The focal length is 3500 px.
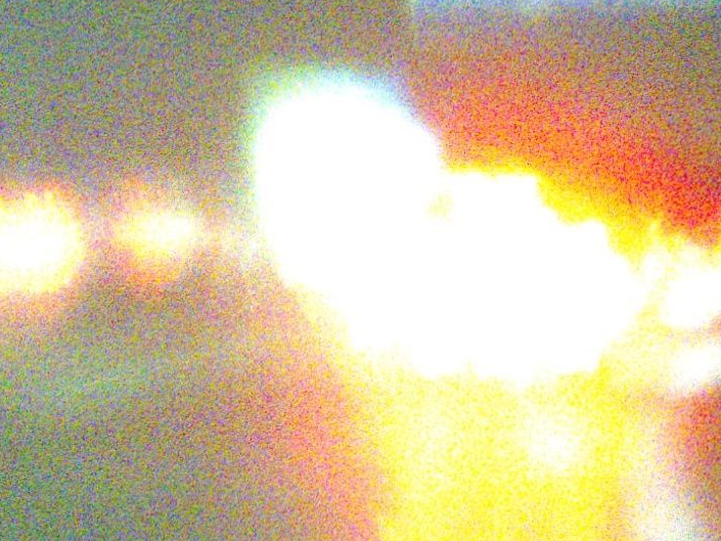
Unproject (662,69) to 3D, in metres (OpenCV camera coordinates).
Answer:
(4.74, -3.15, 55.16)

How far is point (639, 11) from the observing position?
2167 inches

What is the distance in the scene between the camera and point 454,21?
55208 mm

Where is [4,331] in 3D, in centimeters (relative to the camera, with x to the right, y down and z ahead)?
(-558, 95, 5480)

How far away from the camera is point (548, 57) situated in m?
55.2

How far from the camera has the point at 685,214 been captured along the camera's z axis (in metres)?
55.2

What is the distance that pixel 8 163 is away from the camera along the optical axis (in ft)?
180

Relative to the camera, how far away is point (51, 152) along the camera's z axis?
180ft

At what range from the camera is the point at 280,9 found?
181 ft

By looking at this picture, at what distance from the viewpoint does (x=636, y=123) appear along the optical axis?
55234 millimetres

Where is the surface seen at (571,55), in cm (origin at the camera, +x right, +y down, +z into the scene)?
(331, -335, 5514)

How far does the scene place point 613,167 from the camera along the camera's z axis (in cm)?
5527
